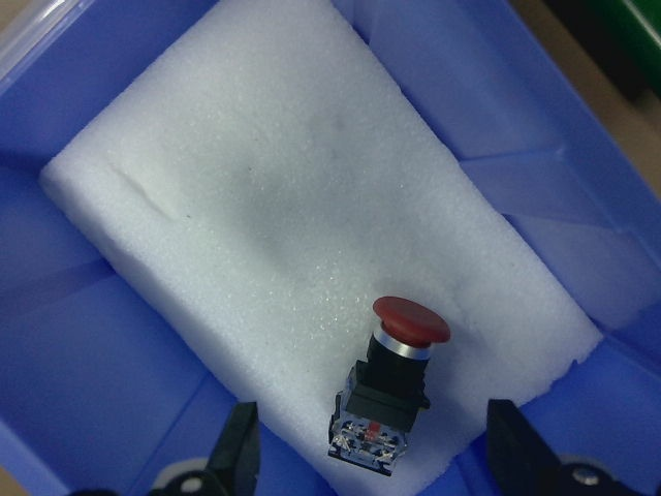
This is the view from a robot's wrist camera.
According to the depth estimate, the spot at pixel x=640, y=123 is 26 centimeters from the camera.
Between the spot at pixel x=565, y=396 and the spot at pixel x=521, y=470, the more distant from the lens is the spot at pixel x=565, y=396.
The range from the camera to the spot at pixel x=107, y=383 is 19 centimeters.
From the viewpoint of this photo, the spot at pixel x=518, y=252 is 24 centimeters away.
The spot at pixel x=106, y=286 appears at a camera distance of 24 centimeters.
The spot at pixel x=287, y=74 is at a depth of 23 centimeters.
